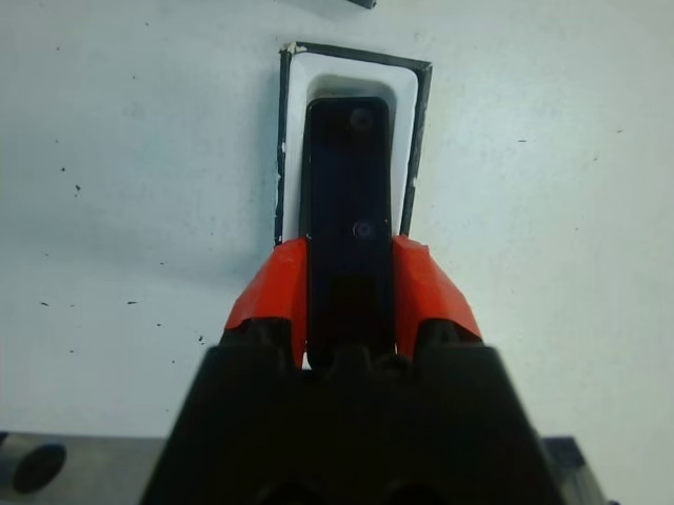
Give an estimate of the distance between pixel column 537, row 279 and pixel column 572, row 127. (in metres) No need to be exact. Close to 0.07 metres.
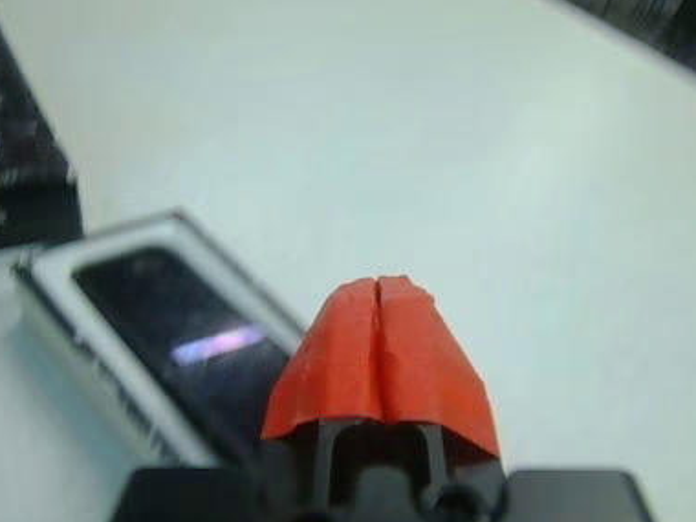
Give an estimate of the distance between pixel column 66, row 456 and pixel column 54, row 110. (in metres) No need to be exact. Close to 0.16 metres.
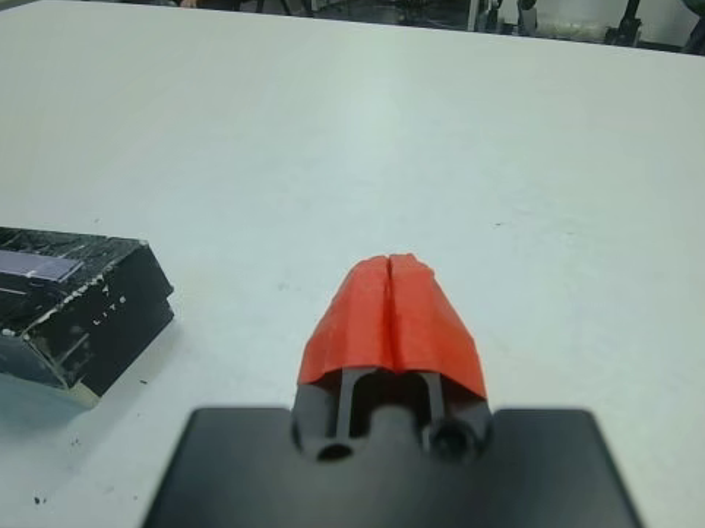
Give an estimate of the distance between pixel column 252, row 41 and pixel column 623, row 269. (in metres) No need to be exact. Close to 0.55 metres.
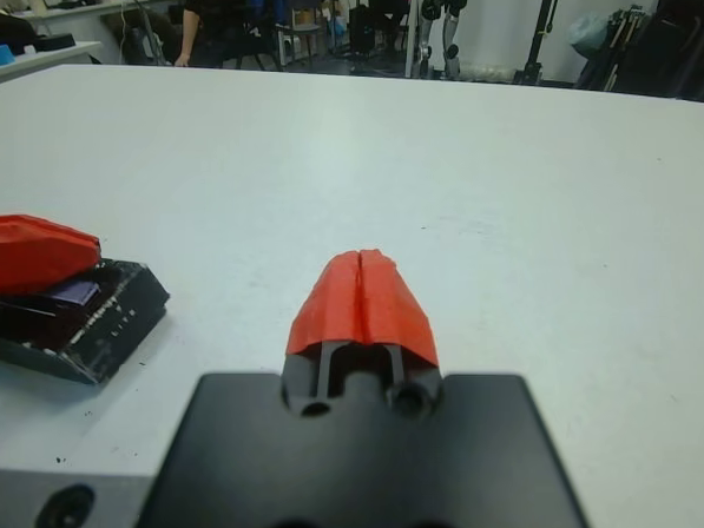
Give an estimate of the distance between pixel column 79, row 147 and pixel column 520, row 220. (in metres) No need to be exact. Close to 0.46 metres.
